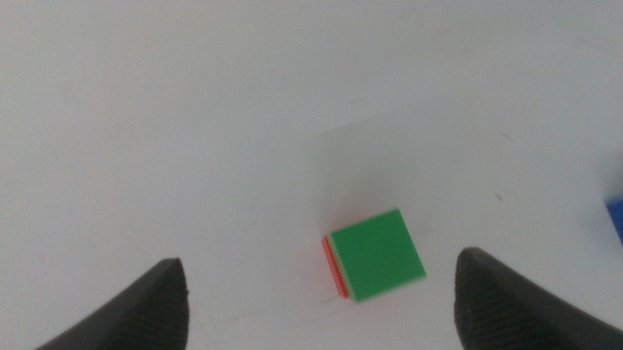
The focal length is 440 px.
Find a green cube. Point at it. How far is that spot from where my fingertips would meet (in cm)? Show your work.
Where the fingertips would meet: pixel (326, 289), depth ≈ 11.9 cm
Green cube: pixel (376, 255), depth ≈ 27.3 cm
Ahead = object depth - fingertip depth = 27.3 - 11.9 = 15.4 cm
Right of the fingertips ≈ 3.6 cm
Down from the fingertips ≈ 1.9 cm
Distance = sqrt(ahead^2 + right^2 + down^2) = sqrt(15.4^2 + 3.6^2 + 1.9^2) = 15.9 cm
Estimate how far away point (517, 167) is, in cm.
40.7
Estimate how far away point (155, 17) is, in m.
0.440
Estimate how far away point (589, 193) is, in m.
0.401
